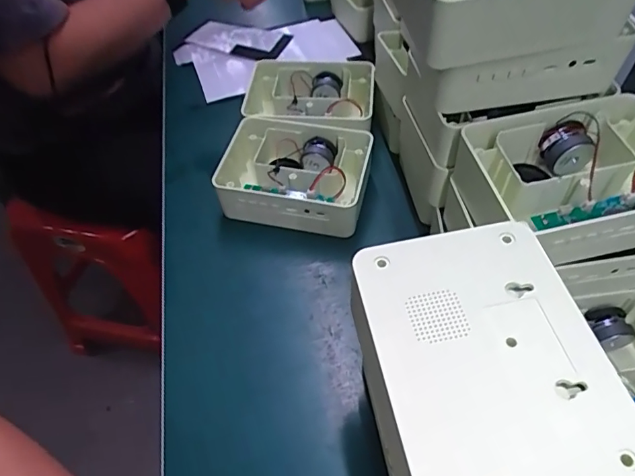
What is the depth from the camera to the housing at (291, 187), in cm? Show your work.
Opposite edges: (218, 163), (366, 189)
Real size parallel to the image plane ≈ 15.6 cm
Size in pixels = √((366 − 218)² + (189 − 163)²) = 150 px
Focal length ≈ 480 px
Distance from the camera = focal length × real size ÷ size in pixels = 480 × 15.6 ÷ 150 = 49.9 cm
